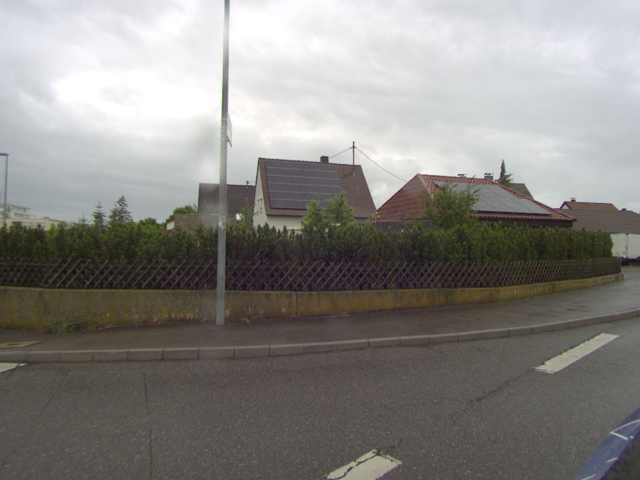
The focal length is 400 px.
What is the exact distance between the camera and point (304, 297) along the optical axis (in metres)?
7.80

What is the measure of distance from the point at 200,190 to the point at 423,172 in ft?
118

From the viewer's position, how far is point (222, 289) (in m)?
7.20

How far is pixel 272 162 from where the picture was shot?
3332cm

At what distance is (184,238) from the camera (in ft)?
27.5

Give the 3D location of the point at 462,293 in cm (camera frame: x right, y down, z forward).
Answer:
(318, 114, 911)

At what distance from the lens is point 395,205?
23.0 meters

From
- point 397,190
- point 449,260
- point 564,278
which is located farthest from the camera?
point 397,190

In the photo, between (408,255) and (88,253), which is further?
(408,255)

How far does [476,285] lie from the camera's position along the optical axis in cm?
977

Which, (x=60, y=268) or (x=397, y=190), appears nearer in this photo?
(x=60, y=268)

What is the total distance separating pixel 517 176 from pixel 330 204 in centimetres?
3825

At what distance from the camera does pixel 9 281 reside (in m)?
7.94

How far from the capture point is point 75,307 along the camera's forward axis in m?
7.55

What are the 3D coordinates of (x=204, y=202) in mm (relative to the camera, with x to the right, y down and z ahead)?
(-14618, -4535, 50104)

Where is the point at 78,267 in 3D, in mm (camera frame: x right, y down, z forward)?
(-4776, 518, 7689)

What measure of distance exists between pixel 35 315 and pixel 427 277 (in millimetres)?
8063

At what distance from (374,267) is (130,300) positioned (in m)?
4.93

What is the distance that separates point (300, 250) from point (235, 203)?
44457 mm

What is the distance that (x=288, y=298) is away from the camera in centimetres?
771

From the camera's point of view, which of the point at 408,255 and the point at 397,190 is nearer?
the point at 408,255

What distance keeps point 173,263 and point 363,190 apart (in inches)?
1087

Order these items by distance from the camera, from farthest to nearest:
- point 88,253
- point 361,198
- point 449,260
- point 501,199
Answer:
point 361,198
point 501,199
point 449,260
point 88,253
